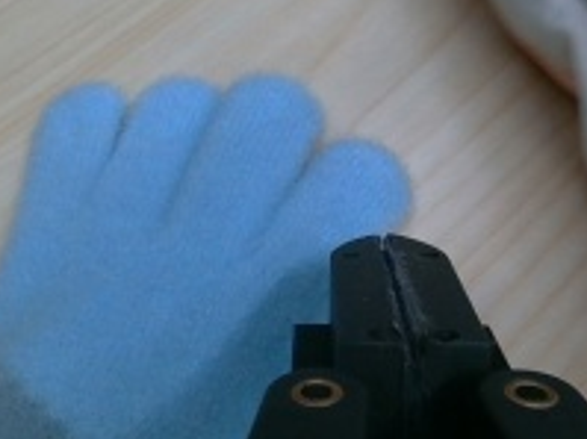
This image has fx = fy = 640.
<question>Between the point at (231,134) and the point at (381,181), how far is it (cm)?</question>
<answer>3.3 cm</answer>
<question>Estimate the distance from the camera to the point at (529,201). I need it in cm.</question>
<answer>12.9 cm</answer>
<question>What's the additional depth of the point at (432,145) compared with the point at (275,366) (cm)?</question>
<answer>2.4 cm</answer>
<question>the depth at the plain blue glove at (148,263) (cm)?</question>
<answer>12.3 cm</answer>
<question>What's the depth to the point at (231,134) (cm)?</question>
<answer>13.6 cm</answer>
